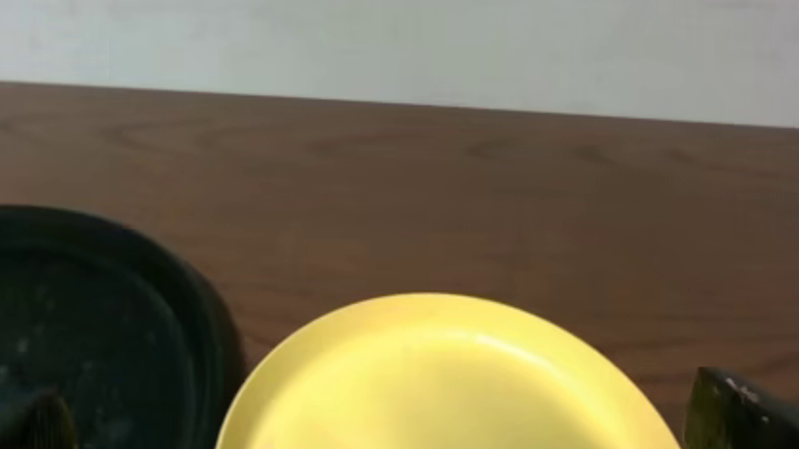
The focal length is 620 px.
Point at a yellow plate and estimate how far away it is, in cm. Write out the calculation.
Location: (436, 427)
Opposite edges: (226, 422), (662, 422)
Span in the image = 662 - 226 = 436 px
Actual span ≈ 18.1 cm
Depth = focal length * actual span / span in the image = 620 * 18.1 / 436 = 25.7 cm
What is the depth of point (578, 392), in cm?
28.5
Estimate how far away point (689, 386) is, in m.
0.307
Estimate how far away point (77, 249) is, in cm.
39.4
